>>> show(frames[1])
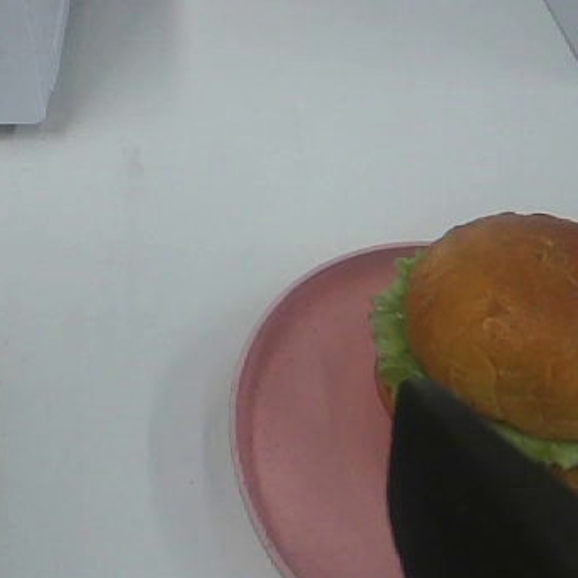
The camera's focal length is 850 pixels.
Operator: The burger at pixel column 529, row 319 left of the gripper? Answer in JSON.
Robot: {"answer": false}
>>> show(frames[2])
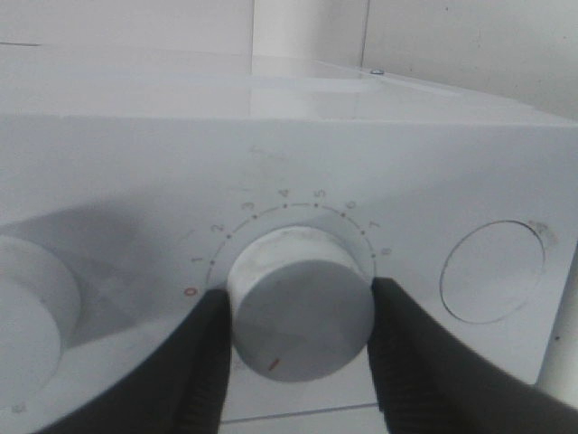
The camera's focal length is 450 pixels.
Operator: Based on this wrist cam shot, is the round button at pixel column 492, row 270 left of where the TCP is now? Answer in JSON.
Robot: {"answer": false}
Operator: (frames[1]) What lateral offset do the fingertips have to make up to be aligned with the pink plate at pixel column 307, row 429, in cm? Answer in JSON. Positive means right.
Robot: {"right_cm": 5.0}
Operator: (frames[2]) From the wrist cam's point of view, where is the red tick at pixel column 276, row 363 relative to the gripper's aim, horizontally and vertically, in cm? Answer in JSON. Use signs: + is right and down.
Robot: {"right_cm": -0.4, "down_cm": 0.6}
